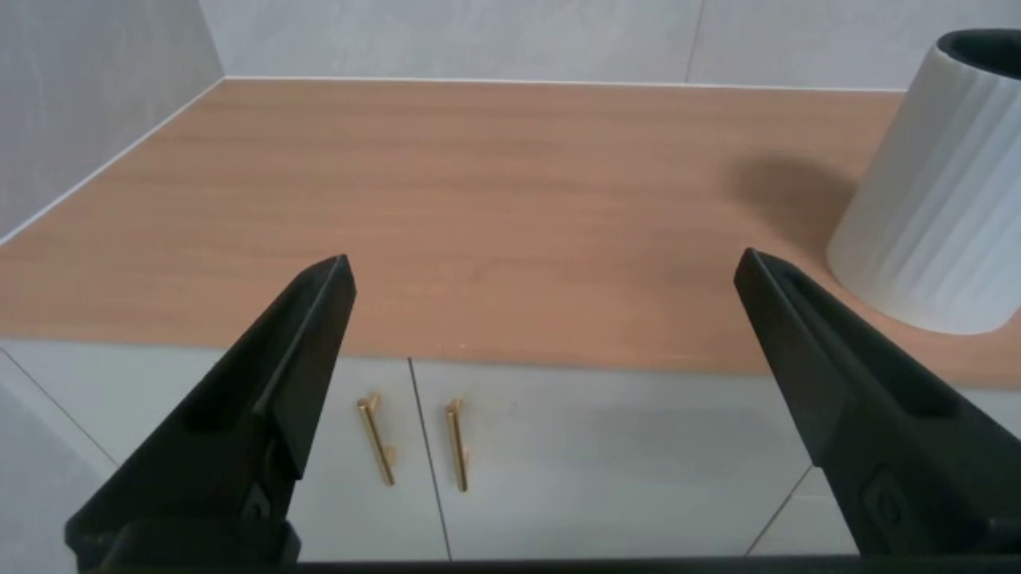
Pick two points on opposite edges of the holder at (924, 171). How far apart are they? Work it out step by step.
Actual size ≈ 21.1 cm
Endpoints: (924, 58), (924, 329)
Size in pixels = 329 − 58 = 271 px
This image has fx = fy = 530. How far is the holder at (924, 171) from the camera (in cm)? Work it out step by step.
Depth = focal length × actual size / size in pixels = 530 × 21.1 / 271 = 41.3 cm
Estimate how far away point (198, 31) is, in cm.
79.8
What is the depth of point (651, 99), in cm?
82.6
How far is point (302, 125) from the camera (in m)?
0.74
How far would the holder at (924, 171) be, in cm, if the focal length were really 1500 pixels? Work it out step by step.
Depth = focal length × actual size / size in pixels = 1500 × 21.1 / 271 = 116.8 cm
